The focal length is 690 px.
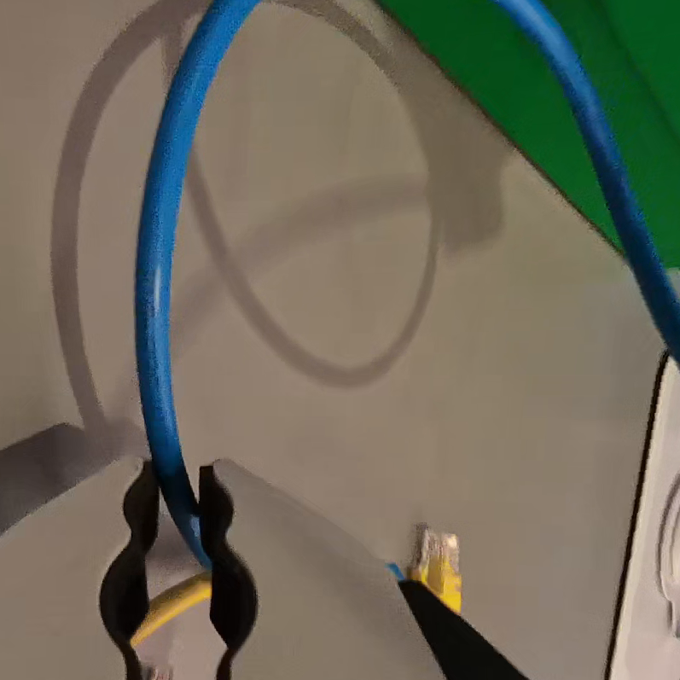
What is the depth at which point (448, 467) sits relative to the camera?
0.884ft

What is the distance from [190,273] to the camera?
0.172 m

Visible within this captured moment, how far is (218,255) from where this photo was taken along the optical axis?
180 mm

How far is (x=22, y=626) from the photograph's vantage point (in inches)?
2.95

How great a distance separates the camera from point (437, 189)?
264 millimetres

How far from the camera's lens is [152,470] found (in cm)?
11.8

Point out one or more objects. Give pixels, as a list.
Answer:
- blue cord [154,255]
